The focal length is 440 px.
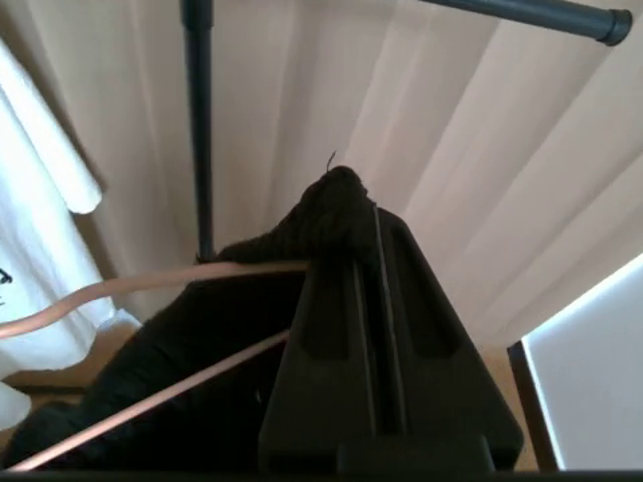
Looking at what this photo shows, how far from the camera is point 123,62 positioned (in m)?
0.647

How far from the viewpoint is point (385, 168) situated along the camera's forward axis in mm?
781

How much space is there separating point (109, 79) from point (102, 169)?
0.230m

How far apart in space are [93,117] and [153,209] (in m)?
0.263

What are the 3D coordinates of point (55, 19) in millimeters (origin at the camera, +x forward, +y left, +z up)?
(593, 366, 305)

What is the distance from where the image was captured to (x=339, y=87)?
64.4cm

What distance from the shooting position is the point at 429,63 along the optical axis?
23.39 inches

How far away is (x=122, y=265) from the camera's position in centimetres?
115.9

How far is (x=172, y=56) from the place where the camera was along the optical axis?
635 mm

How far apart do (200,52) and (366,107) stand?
40.1 centimetres

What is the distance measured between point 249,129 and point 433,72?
0.313m

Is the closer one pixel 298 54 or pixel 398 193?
pixel 298 54

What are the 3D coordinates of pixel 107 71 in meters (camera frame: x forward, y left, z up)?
(0.661, 0.327, 0.260)

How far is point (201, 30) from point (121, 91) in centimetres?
47.3

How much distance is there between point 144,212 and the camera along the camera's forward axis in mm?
967

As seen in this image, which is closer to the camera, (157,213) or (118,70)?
(118,70)

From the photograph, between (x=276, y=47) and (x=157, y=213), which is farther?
(x=157, y=213)

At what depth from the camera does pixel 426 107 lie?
659 millimetres

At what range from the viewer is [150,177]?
867mm

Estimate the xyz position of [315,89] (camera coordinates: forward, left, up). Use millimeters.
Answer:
(653, 8, 230)

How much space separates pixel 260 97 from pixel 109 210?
0.496 metres
